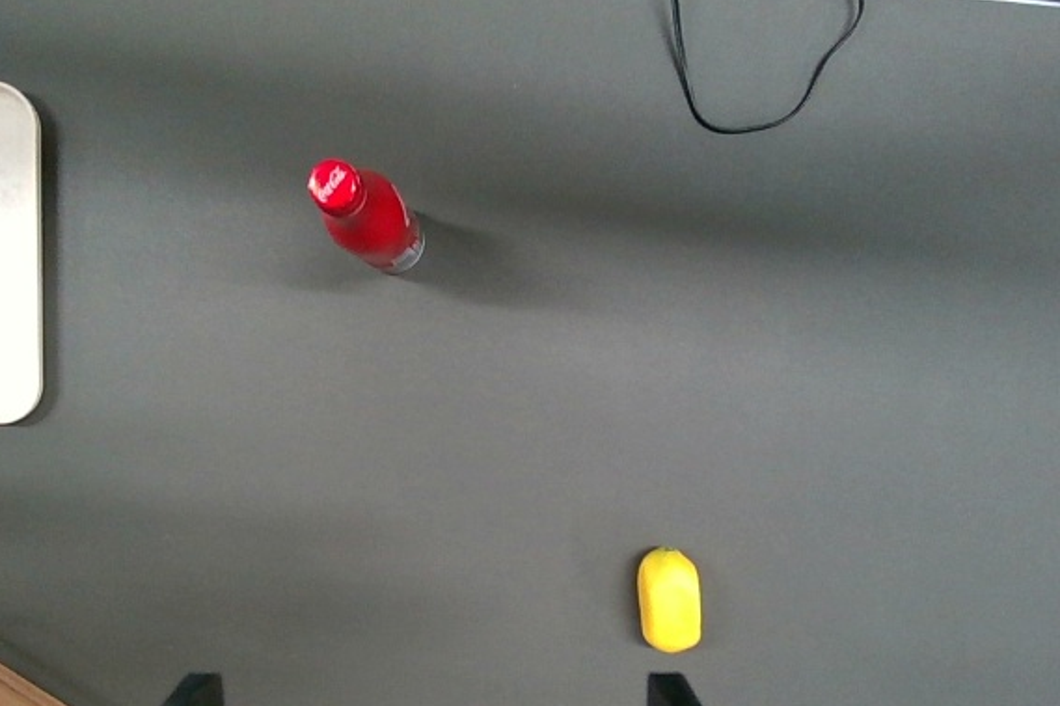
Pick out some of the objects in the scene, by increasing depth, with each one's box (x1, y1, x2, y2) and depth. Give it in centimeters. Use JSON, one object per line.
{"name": "red bottle", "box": [307, 158, 425, 274], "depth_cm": 40.6}
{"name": "yellow plastic object", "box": [637, 548, 702, 654], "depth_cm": 55.0}

